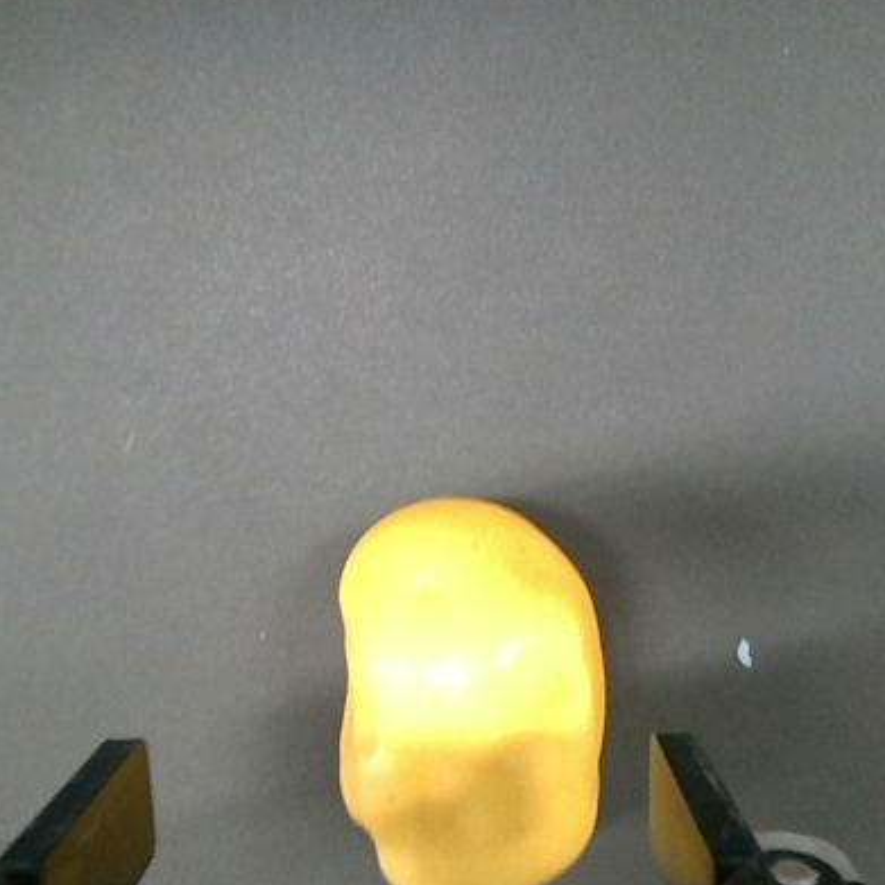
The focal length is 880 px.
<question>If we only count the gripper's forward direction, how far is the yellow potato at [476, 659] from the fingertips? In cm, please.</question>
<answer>around 2.5 cm</answer>
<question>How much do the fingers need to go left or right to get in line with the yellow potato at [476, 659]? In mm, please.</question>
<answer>right by 14 mm</answer>
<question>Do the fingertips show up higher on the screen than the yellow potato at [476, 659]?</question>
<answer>no</answer>
